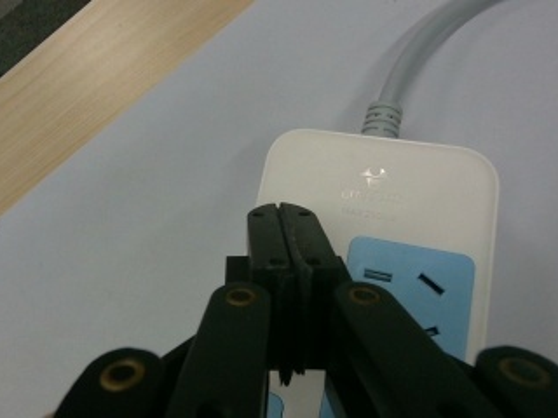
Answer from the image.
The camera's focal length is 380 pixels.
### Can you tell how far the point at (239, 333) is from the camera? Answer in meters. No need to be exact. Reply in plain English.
0.06 metres or so.

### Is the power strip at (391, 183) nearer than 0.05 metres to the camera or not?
Nope

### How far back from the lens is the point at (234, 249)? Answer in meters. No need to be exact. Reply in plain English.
0.15 metres or so.

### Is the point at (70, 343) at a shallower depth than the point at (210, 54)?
Yep

